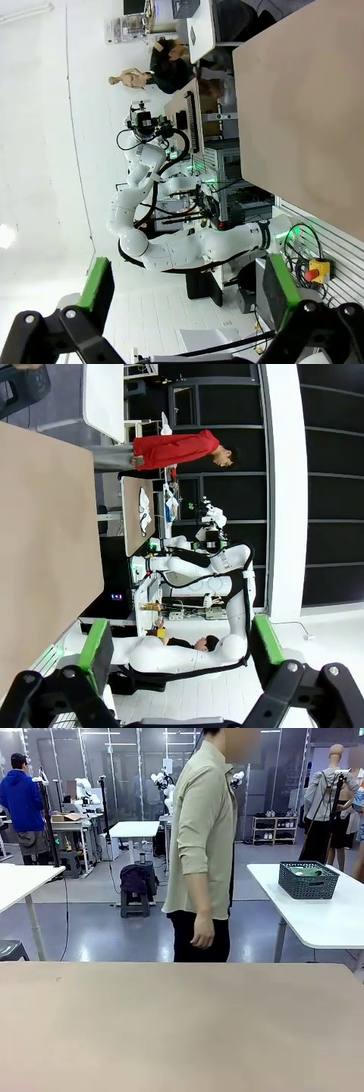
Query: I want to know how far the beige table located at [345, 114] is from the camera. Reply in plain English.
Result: The beige table located at [345, 114] is at a depth of 0.55 m.
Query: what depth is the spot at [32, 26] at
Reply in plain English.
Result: From the lens, the spot at [32, 26] is about 3.83 m away.
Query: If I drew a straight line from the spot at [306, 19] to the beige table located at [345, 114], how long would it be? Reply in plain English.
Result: The spot at [306, 19] and the beige table located at [345, 114] are 0.29 m apart.
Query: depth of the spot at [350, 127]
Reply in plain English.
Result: In this image, the depth of the spot at [350, 127] is roughly 0.55 m.
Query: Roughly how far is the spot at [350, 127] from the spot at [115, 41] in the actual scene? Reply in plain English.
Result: A string stretched from the spot at [350, 127] to the spot at [115, 41] would measure 4.61 m.
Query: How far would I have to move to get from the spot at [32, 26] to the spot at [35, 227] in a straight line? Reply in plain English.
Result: As the crow flies, the spot at [32, 26] to the spot at [35, 227] is 3.66 m.
